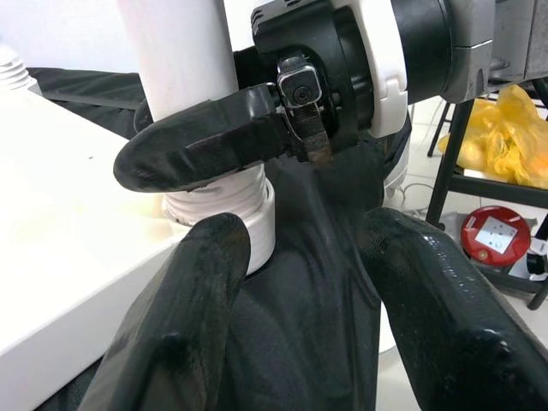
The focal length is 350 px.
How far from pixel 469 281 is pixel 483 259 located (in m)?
0.89

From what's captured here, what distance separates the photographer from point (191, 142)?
0.11 meters

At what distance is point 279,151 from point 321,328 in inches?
3.08

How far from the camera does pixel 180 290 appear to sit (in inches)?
2.38

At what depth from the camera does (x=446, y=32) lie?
10.6 cm

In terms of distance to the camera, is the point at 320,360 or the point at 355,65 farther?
the point at 320,360

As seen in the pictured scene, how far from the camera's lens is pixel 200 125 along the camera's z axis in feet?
0.36

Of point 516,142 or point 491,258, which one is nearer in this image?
point 516,142

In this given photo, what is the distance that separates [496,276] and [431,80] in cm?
87.0

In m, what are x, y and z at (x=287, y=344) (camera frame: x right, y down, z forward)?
(0.004, 0.057, 0.141)

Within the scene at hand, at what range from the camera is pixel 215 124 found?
111 millimetres

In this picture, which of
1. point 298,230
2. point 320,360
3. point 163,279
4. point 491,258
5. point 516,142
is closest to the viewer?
point 163,279

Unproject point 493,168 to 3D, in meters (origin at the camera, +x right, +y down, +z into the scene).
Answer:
(0.398, -0.068, 0.633)

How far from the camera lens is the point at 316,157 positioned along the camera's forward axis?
4.80 inches

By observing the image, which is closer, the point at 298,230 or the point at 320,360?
the point at 320,360

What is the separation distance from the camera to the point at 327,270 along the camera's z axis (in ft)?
0.55

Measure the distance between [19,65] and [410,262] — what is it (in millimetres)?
355

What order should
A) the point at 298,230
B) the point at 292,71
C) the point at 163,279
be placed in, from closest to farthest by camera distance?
1. the point at 163,279
2. the point at 292,71
3. the point at 298,230

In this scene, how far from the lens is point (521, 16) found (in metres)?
0.10

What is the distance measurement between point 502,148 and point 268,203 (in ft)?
2.02

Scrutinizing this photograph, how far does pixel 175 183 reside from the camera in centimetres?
12.1

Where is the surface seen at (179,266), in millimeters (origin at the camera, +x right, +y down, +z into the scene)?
(-19, 12, 66)

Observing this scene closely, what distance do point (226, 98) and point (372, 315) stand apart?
11.1 centimetres
